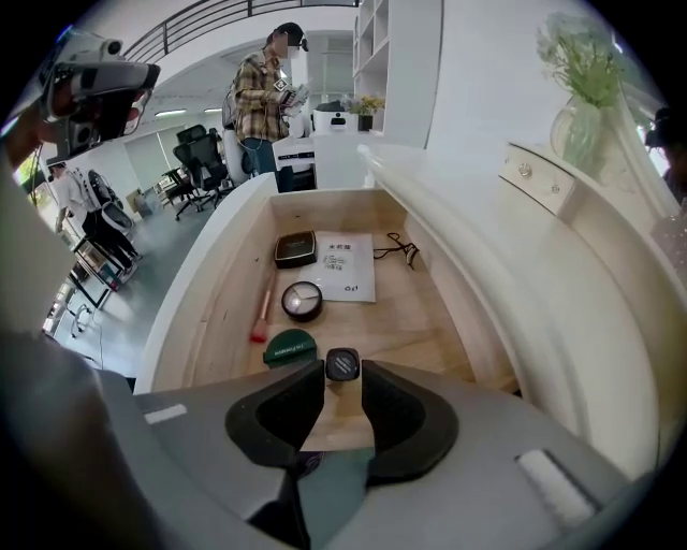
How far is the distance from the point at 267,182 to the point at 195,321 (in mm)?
251

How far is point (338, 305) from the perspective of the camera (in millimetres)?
201

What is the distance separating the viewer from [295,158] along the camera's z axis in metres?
0.716

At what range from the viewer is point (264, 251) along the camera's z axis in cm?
22.1

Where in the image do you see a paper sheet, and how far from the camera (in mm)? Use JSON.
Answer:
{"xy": [347, 266], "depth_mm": 240}

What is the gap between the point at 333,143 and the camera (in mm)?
662

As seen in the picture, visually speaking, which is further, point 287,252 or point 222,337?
point 287,252

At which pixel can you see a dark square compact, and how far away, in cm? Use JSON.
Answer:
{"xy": [294, 248], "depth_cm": 24.3}

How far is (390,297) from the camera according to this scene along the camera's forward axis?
209mm

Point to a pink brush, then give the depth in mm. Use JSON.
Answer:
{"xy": [262, 317], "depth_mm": 183}

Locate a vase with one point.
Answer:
[585,129]

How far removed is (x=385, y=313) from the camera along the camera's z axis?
0.194m

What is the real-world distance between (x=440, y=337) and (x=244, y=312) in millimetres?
230

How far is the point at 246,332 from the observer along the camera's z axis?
0.160 meters

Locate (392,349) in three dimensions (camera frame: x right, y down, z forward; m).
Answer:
(0.053, 0.078, 0.167)

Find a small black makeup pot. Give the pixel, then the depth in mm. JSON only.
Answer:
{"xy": [341, 363], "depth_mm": 99}

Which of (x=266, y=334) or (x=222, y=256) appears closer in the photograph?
(x=222, y=256)

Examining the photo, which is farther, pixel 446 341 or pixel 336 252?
pixel 336 252

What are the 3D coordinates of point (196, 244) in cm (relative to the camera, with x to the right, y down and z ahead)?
(-14.4, -3.4, 12.4)

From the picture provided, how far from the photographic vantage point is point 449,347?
0.164 metres

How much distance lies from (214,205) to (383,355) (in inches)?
104.19

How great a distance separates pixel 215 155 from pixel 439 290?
2534mm

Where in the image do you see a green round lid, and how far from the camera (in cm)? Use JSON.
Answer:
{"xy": [289, 347], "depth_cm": 15.3}
